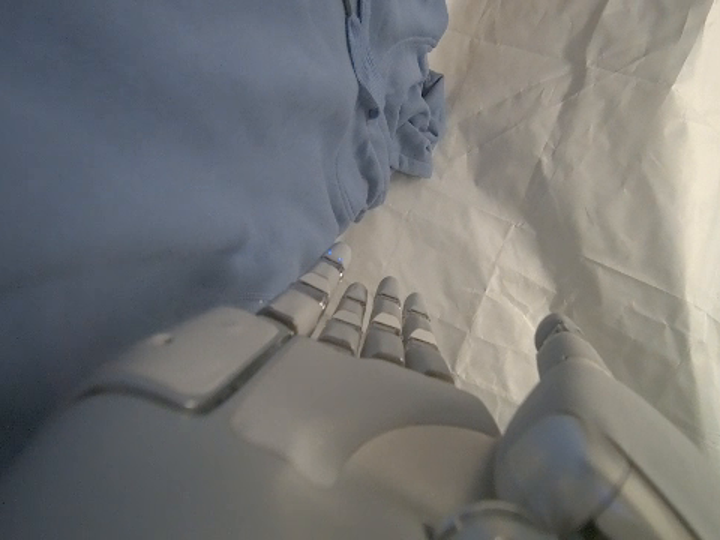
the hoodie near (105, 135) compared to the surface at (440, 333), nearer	The hoodie near (105, 135).
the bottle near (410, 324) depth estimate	Not in view.
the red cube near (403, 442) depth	Not in the image.
